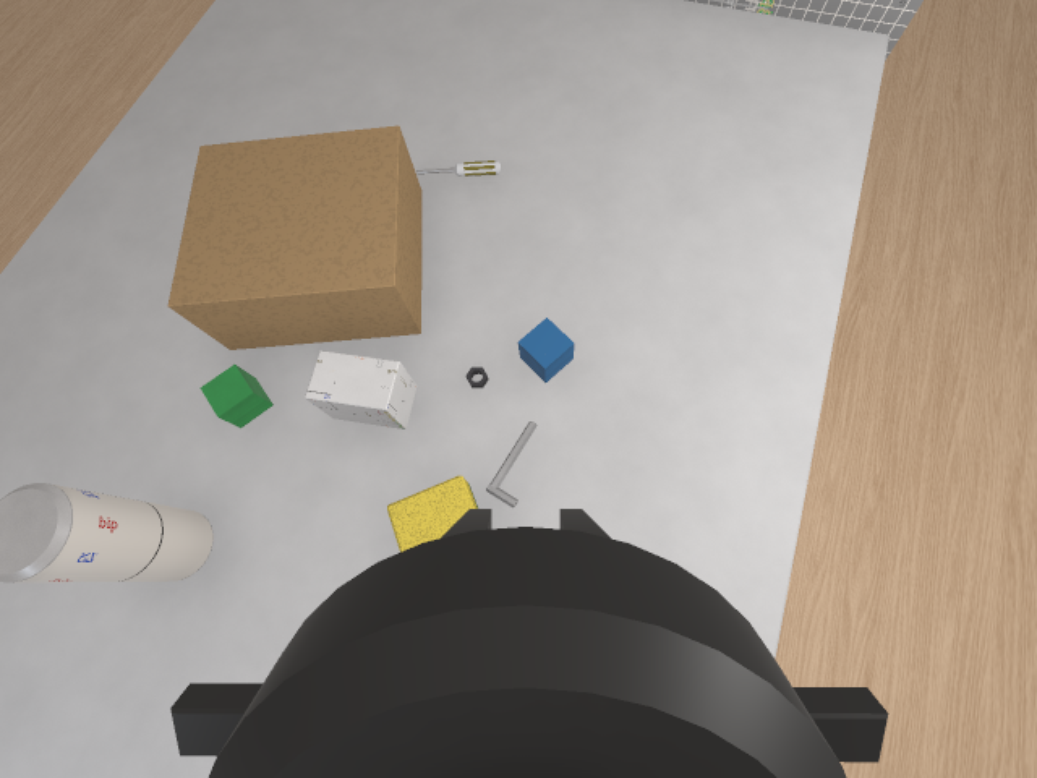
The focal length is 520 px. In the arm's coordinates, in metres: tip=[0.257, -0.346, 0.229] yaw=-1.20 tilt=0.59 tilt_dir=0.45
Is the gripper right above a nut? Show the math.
Nut: at (477, 371)
Spot straight below the gripper: (543, 554)
Offset right in the picture ≈ -0.054 m
Offset up in the picture ≈ 0.146 m
Picture right, in the arm's axes = (cos(yaw), sin(yaw)) = (cos(-1.20), sin(-1.20)) = (0.362, -0.932)
Picture up, in the arm's axes = (-sin(yaw), cos(yaw)) = (0.932, 0.362)
Move = offset right × picture right + offset up × picture up = -0.054 × (0.362, -0.932) + 0.146 × (0.932, 0.362) = (0.117, 0.103) m
New position = tip + move = (0.257, -0.346) + (0.117, 0.103) = (0.374, -0.243) m
Length of the move = √(0.117² + 0.103²) = 0.156 m
Lined up (within 0.02 m)? 0.156 ≥ 0.02, so no
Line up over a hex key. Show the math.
Hex key: at (506, 467)
Spot straight below the gripper: (543, 554)
Offset right in the picture ≈ -0.028 m
Offset up in the picture ≈ 0.064 m
Picture right, in the arm's axes = (cos(yaw), sin(yaw)) = (cos(-1.20), sin(-1.20)) = (0.362, -0.932)
Picture up, in the arm's axes = (-sin(yaw), cos(yaw)) = (0.932, 0.362)
Move = offset right × picture right + offset up × picture up = -0.028 × (0.362, -0.932) + 0.064 × (0.932, 0.362) = (0.050, 0.049) m
New position = tip + move = (0.257, -0.346) + (0.050, 0.049) = (0.307, -0.297) m
Length of the move = √(0.050² + 0.049²) = 0.070 m
Lined up before the move (within 0.02 m)? 0.070 ≥ 0.02, so no
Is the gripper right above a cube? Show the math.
Cube: at (546, 349)
Spot straight below the gripper: (543, 554)
Offset right in the picture ≈ 0.006 m
Offset up in the picture ≈ 0.153 m
Picture right, in the arm's axes = (cos(yaw), sin(yaw)) = (cos(-1.20), sin(-1.20)) = (0.362, -0.932)
Picture up, in the arm's axes = (-sin(yaw), cos(yaw)) = (0.932, 0.362)
Move = offset right × picture right + offset up × picture up = 0.006 × (0.362, -0.932) + 0.153 × (0.932, 0.362) = (0.145, 0.050) m
New position = tip + move = (0.257, -0.346) + (0.145, 0.050) = (0.402, -0.296) m
Length of the move = √(0.145² + 0.050²) = 0.153 m
Lined up (within 0.02 m)? 0.153 ≥ 0.02, so no
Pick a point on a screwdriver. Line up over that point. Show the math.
Screwdriver: at (469, 169)
Spot straight below the gripper: (543, 554)
Offset right in the picture ≈ -0.066 m
Offset up in the picture ≈ 0.356 m
Picture right, in the arm's axes = (cos(yaw), sin(yaw)) = (cos(-1.20), sin(-1.20)) = (0.362, -0.932)
Picture up, in the arm's axes = (-sin(yaw), cos(yaw)) = (0.932, 0.362)
Move = offset right × picture right + offset up × picture up = -0.066 × (0.362, -0.932) + 0.356 × (0.932, 0.362) = (0.308, 0.190) m
New position = tip + move = (0.257, -0.346) + (0.308, 0.190) = (0.565, -0.156) m
Length of the move = √(0.308² + 0.190²) = 0.362 m
Lined up before the move (within 0.02 m)? 0.362 ≥ 0.02, so no
